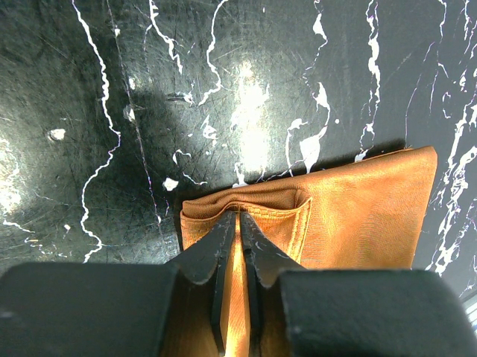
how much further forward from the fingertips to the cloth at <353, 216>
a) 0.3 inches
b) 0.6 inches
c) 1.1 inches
c
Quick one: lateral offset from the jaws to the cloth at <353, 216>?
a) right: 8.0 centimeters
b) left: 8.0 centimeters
a
